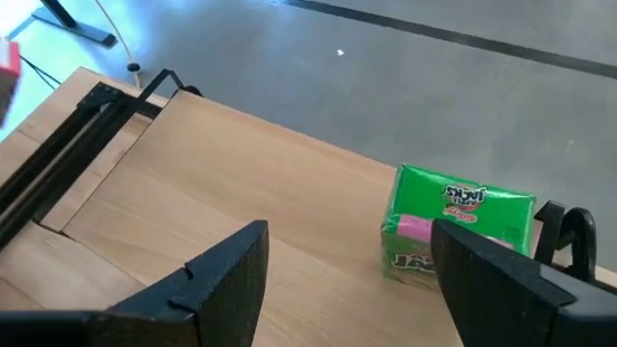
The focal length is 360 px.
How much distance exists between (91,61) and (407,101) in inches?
72.80

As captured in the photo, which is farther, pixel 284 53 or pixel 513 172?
pixel 284 53

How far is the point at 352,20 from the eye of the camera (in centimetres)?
195.1

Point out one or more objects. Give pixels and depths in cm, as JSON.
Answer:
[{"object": "green box", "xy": [426, 196], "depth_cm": 18.8}]

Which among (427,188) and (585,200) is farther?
(585,200)

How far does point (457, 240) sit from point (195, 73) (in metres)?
2.06

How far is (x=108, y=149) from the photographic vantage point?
612 mm

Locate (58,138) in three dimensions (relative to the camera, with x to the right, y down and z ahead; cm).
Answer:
(-42.1, -5.9, 62.0)

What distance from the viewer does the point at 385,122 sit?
5.221 ft

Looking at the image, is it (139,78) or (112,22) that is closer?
(139,78)

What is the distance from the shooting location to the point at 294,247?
316 millimetres

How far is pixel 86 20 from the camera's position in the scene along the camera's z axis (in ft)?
7.80

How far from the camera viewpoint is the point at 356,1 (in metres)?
2.02

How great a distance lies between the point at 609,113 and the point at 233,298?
1.85 meters

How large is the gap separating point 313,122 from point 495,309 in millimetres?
1611

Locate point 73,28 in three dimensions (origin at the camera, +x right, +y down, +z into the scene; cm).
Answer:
(-148.8, -91.6, 231.7)

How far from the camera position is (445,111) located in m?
1.56

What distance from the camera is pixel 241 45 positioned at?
2.01 meters
